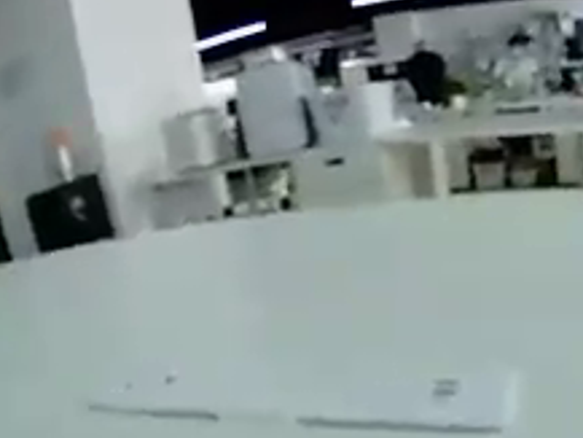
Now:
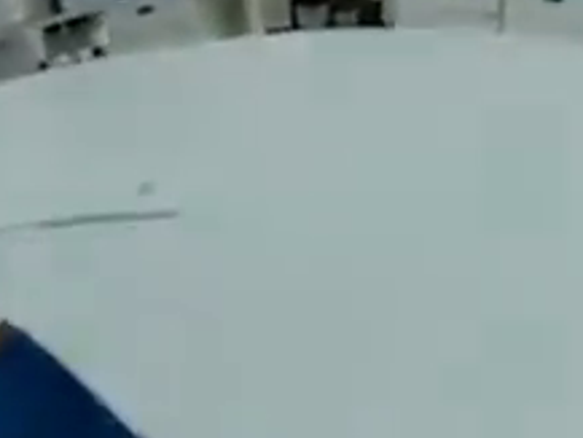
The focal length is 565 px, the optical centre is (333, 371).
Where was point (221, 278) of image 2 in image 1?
out of view
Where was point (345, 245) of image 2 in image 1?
out of view
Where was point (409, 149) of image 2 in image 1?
out of view
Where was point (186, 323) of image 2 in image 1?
out of view
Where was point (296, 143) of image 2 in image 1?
out of view
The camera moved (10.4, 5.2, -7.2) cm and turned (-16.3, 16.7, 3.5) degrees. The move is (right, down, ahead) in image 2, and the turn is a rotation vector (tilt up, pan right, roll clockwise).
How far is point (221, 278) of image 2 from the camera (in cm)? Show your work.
Match in image 1: out of view, so can't triangulate
Depth ≈ 30.8 cm
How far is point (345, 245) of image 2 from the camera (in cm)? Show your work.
Match in image 1: out of view, so can't triangulate
Depth ≈ 32.4 cm
